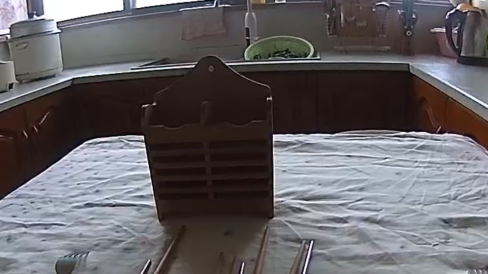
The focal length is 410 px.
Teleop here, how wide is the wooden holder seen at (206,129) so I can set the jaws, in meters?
0.144m

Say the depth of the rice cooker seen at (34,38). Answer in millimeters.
1734mm

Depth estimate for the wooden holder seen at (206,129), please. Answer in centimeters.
45.6cm

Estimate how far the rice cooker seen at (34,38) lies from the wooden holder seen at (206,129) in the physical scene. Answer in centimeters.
167.1cm

